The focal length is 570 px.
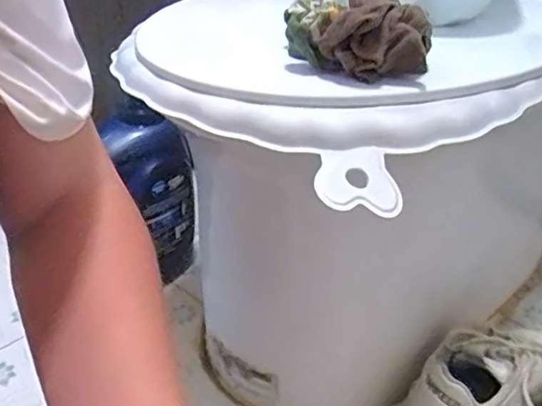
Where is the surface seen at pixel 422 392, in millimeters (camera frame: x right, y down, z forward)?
(157, 196, 598)

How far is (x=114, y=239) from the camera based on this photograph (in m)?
0.340

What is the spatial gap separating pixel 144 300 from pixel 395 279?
0.461 meters

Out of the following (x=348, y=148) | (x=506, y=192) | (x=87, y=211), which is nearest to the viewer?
(x=87, y=211)

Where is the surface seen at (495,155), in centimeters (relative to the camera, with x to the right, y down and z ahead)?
(38.3, -8.1, 96.9)

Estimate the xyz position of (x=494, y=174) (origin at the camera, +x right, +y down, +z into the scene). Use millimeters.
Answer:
(398, -51, 1011)

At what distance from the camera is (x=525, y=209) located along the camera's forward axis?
102.1cm

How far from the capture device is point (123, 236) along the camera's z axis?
1.138 ft

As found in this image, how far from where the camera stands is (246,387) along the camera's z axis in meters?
0.672

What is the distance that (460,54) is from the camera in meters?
0.798

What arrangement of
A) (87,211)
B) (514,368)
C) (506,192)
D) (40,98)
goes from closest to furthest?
(40,98), (87,211), (514,368), (506,192)

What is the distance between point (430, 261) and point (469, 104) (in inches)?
12.23

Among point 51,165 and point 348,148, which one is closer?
point 51,165

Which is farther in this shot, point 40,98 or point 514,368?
point 514,368

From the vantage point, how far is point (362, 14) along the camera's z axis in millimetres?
391

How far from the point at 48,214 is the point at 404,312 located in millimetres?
507

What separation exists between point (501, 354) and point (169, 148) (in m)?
0.485

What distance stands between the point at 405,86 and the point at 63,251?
257mm

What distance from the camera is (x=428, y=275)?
2.299 ft

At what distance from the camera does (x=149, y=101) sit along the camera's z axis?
426 millimetres

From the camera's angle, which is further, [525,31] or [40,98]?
[525,31]

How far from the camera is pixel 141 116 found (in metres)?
0.761

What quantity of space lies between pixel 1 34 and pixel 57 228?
129 mm
